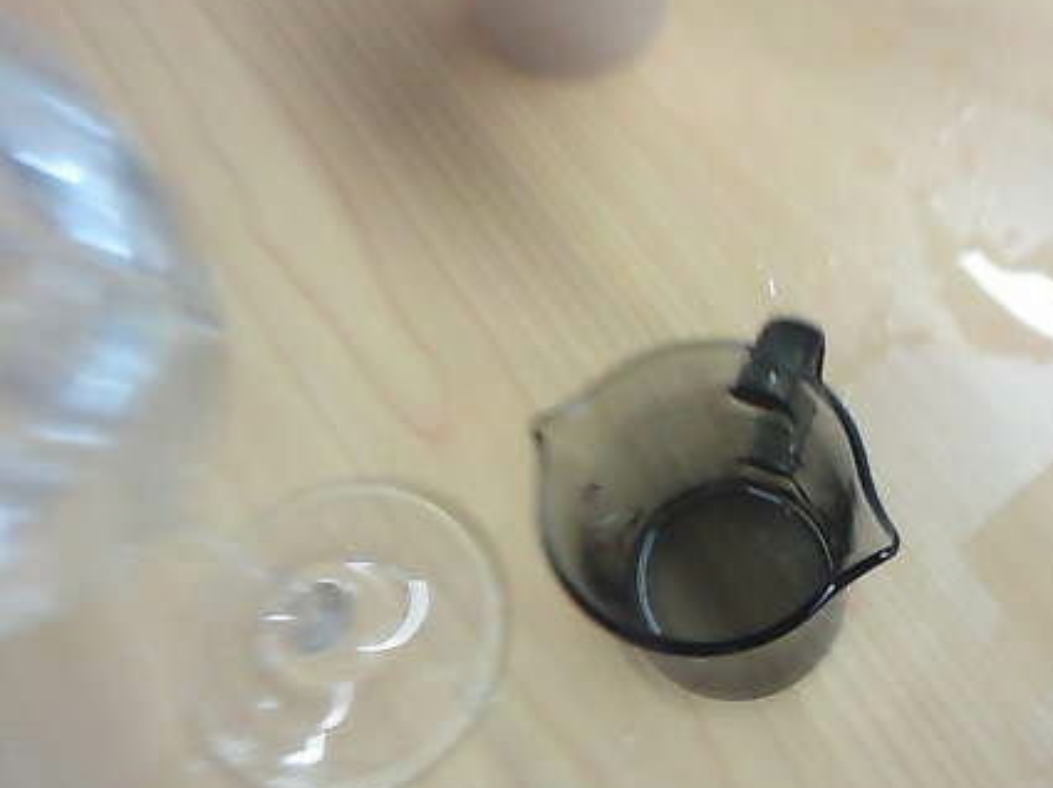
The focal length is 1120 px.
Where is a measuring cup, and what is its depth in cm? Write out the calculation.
Pixel: (714, 516)
Opposite edges: (651, 353), (777, 690)
Size in the image = √((777 − 651)² + (690 − 353)²) = 360 px
Physical size ≈ 8.3 cm
Distance = focal length × physical size / size in the image = 1120 × 8.3 / 360 = 25.8 cm
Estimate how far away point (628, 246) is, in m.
0.287
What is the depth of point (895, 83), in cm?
29.6
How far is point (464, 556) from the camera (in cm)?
25.9
